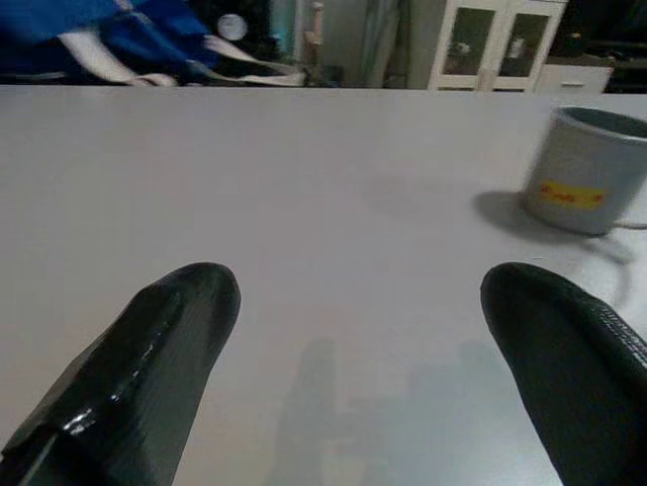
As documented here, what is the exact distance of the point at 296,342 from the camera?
0.626 ft

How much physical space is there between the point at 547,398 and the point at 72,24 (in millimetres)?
683

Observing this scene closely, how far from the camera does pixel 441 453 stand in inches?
6.03

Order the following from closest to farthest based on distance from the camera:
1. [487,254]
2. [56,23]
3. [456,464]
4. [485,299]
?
[485,299] < [456,464] < [487,254] < [56,23]

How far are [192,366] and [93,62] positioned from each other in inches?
24.38

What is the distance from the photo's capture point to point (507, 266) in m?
0.098

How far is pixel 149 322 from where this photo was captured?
6.8cm

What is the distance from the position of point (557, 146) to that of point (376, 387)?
0.768 ft

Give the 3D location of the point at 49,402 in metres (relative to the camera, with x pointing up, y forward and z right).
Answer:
(-0.022, 0.056, -0.038)

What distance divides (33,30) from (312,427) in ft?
2.036

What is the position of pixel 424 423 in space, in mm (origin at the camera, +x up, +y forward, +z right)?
(-72, 163, 39)

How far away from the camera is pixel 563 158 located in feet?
0.977

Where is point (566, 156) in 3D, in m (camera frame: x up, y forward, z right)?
(0.062, 0.295, 0.173)

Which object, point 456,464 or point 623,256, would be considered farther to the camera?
point 623,256

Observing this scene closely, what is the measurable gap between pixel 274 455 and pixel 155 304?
9.9cm

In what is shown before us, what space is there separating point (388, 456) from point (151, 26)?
68.4 centimetres

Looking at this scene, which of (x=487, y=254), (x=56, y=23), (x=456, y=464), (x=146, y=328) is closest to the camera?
(x=146, y=328)

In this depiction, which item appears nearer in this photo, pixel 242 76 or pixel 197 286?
pixel 197 286

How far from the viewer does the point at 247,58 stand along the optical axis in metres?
0.735

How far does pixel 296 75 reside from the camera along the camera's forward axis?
733 mm

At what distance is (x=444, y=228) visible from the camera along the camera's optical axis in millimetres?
301

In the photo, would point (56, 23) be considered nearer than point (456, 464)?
No

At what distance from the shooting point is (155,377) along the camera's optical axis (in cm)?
6.3
